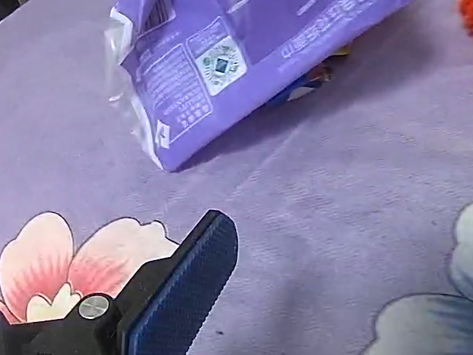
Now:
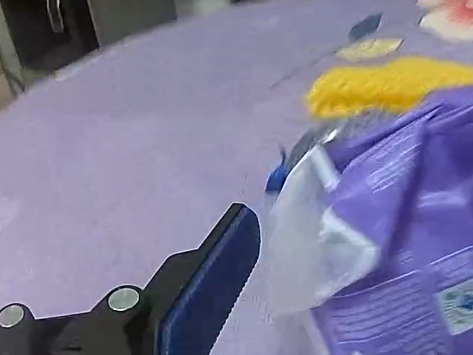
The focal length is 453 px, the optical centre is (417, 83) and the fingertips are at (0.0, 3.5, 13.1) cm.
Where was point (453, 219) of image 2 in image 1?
[200, 1]
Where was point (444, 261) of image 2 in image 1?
[199, 34]
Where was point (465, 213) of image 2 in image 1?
out of view
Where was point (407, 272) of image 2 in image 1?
[173, 46]
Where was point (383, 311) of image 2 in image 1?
[161, 81]
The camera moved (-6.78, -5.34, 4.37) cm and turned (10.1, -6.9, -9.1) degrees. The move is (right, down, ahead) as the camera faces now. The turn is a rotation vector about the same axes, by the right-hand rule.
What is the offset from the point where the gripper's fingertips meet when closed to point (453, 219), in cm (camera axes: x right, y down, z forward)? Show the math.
In image 1: (200, 1)
Lens distortion: too large to triangulate
Depth by eye ≈ 14.7 cm
Right of the camera ≈ 1.2 cm
Down from the camera ≈ 4.6 cm
From the fingertips = (right, down, depth) − fingertips = (1.2, 4.6, 14.7) − (0.0, 3.5, 13.1) = (1.2, 1.1, 1.6) cm
If I closed now, would that point be between the fingertips? maybe
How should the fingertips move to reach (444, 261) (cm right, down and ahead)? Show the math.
In image 1: (199, 34)
Lens distortion: too large to triangulate
Depth by eye ≈ 14.6 cm
Right of the camera ≈ 0.9 cm
Down from the camera ≈ 6.1 cm
From the fingertips = (right, down, depth) − fingertips = (0.9, 6.1, 14.6) − (0.0, 3.5, 13.1) = (0.9, 2.6, 1.5) cm
If I closed now, would that point be between the fingertips? no
